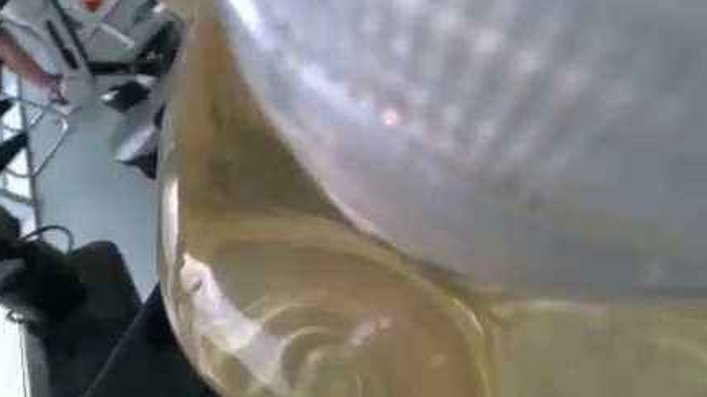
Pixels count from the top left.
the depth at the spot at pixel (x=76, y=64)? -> Roughly 176.7 cm from the viewpoint.
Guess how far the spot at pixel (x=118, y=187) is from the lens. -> Roughly 214.6 cm.
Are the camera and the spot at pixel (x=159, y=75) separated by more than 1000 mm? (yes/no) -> Yes
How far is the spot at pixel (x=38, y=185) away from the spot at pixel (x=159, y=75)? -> It comes to 115.0 cm.
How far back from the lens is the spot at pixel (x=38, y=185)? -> Roughly 258.6 cm from the viewpoint.
